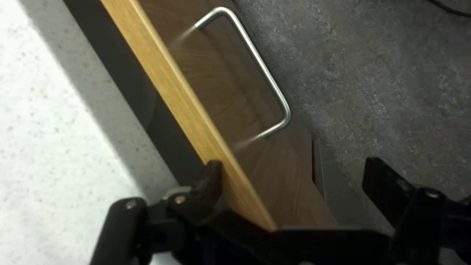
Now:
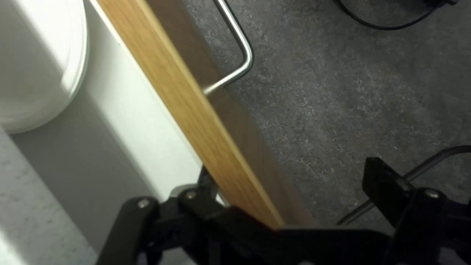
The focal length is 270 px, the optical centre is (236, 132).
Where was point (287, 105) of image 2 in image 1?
[355, 102]
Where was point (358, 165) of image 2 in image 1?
[435, 169]
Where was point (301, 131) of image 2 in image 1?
[369, 130]
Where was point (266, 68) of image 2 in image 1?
[334, 64]
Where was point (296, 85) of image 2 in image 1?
[365, 82]
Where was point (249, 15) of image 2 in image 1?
[317, 10]
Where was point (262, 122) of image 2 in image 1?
[327, 119]
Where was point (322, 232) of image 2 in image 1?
on the gripper
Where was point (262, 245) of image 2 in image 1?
on the gripper
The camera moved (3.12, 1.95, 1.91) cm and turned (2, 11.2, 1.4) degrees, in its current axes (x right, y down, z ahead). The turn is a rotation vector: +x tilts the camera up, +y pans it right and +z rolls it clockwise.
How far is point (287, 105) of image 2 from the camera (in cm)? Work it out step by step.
In image 1: (355, 102)
Lens distortion: small
Corrected for the turn = (355, 102) rotated by (-2, -11.2, -1.4) degrees = (295, 111)
Shift in x = 295 − 287 = 8 px, too small to triangulate
Depth ≈ 91.2 cm
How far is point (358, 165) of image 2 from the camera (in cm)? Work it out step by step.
In image 1: (435, 169)
Lens distortion: small
Corrected for the turn = (435, 169) rotated by (-2, -11.2, -1.4) degrees = (365, 170)
Shift in x = 365 − 358 = 7 px, too small to triangulate
Depth ≈ 94.0 cm
